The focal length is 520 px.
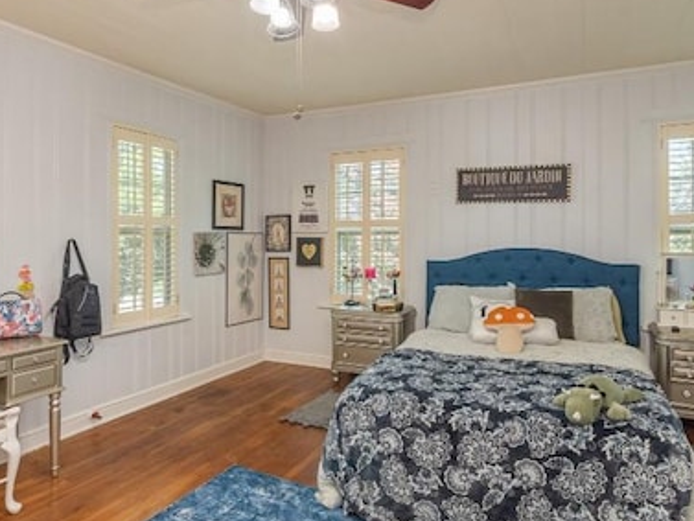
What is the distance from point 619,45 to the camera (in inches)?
144

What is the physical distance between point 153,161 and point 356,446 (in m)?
2.95

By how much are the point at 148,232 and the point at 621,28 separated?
380 cm

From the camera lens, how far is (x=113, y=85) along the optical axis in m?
3.88

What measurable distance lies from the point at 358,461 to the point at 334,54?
277 cm

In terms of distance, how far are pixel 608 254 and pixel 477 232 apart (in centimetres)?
109

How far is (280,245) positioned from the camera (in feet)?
18.7

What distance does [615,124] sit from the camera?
14.2 ft

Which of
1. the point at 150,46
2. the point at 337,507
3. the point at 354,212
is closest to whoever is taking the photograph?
the point at 337,507

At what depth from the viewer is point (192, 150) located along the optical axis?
4696 mm

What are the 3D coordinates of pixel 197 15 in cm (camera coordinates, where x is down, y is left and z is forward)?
(-149, 91, 302)

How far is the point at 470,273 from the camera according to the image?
4749 millimetres

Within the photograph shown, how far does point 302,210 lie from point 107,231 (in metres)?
2.20

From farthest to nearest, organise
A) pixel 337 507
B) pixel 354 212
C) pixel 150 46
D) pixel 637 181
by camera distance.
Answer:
pixel 354 212, pixel 637 181, pixel 150 46, pixel 337 507

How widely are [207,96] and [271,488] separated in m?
3.51

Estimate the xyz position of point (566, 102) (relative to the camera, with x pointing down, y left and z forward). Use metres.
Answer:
(-1.38, -1.89, 4.49)

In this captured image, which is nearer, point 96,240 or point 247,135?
point 96,240

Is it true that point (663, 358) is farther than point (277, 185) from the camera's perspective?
No

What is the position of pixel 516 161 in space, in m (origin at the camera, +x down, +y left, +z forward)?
(-0.91, -1.52, 4.69)

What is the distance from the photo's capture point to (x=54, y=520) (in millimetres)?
2629

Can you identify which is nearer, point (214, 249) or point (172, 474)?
point (172, 474)

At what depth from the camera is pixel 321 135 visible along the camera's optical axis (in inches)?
216

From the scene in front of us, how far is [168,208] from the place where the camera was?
4.47m
